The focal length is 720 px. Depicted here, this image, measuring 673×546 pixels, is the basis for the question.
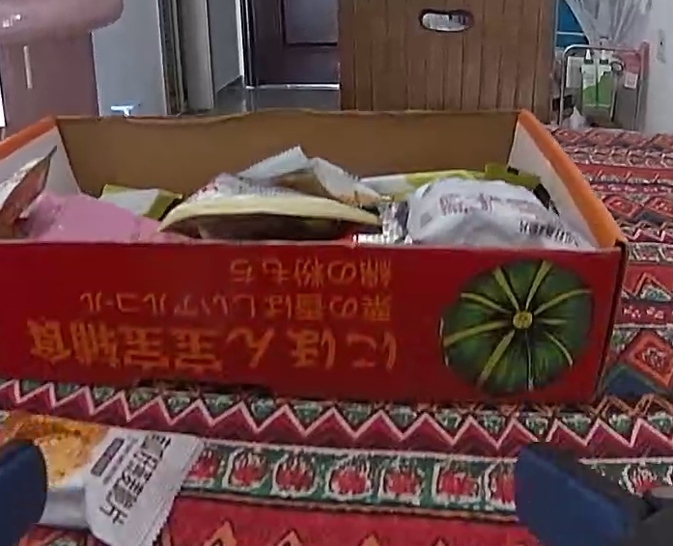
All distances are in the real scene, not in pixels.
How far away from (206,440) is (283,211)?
93 mm

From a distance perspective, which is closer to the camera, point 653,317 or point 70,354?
point 70,354

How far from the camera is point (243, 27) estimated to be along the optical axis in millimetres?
4676

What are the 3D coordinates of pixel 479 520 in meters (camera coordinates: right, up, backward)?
(0.048, -0.080, -0.222)

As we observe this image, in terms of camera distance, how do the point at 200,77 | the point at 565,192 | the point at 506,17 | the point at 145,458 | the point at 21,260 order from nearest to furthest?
the point at 145,458
the point at 21,260
the point at 565,192
the point at 506,17
the point at 200,77

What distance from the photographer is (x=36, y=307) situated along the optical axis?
0.897ft

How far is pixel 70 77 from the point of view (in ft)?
1.888

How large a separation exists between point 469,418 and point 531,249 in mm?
72

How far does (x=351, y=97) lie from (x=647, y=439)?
1.061 meters

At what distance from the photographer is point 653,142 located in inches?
26.29

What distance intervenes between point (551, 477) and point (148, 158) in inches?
16.28

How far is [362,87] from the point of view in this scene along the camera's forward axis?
4.067 ft

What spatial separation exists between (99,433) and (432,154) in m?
0.297

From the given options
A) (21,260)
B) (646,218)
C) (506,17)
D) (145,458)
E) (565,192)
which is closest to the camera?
(145,458)

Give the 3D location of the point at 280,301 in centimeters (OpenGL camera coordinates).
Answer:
(-2.0, -1.0, -26.3)

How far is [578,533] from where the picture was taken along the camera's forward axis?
0.344 ft

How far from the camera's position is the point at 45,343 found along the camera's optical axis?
282 mm

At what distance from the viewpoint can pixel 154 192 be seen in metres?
0.455

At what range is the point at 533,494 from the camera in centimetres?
12.4

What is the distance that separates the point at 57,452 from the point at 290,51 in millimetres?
4817

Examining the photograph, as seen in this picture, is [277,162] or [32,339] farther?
[277,162]

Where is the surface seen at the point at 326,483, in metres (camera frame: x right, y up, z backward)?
(-0.003, -0.072, -0.240)

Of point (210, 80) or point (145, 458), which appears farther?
point (210, 80)
